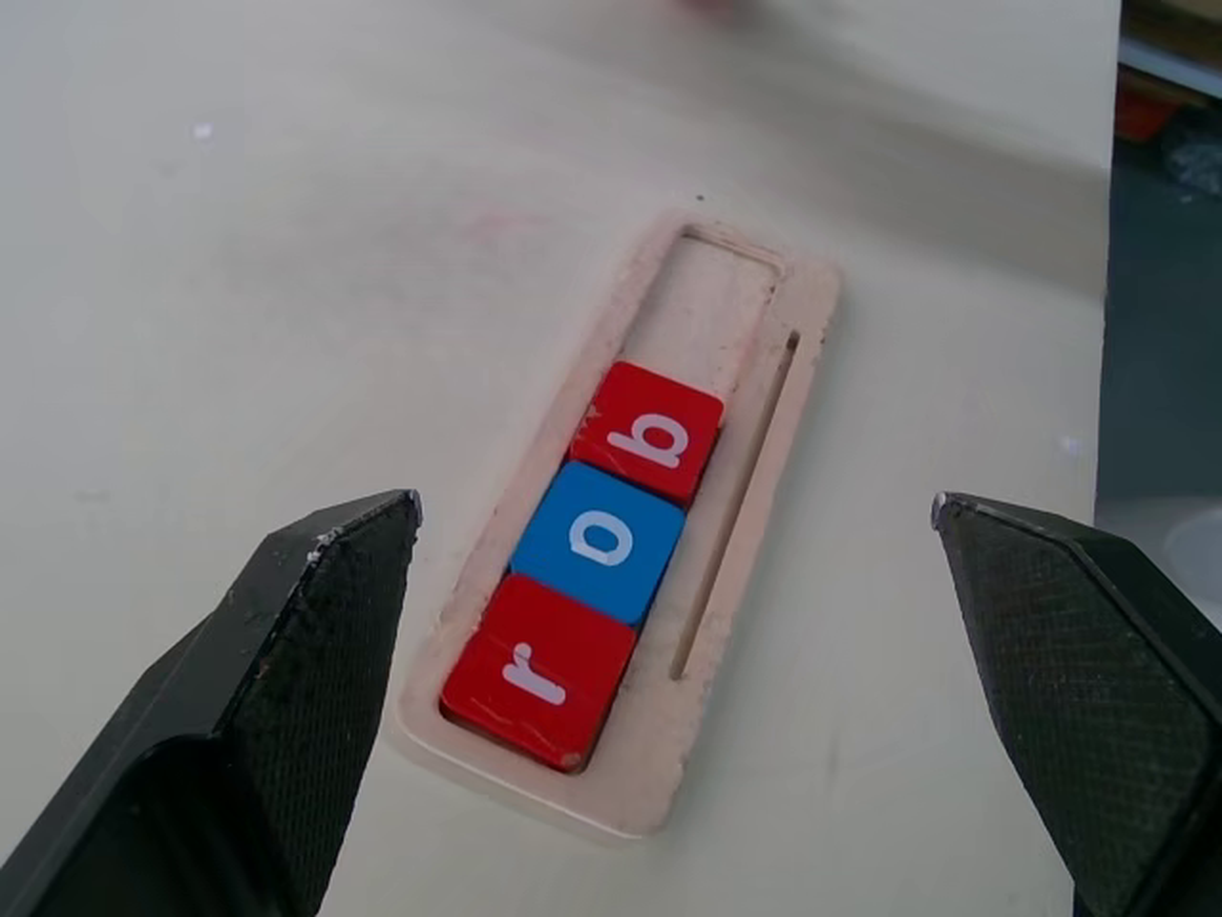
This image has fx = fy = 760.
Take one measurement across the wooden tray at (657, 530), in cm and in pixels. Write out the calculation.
True size ≈ 6.0 cm
Opposite edges: (513, 479), (752, 564)
Size in pixels = sqrt((752 - 513)^2 + (564 - 479)^2) = 254 px
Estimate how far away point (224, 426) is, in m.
0.182
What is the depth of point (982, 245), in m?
0.251
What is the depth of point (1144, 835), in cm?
6.4
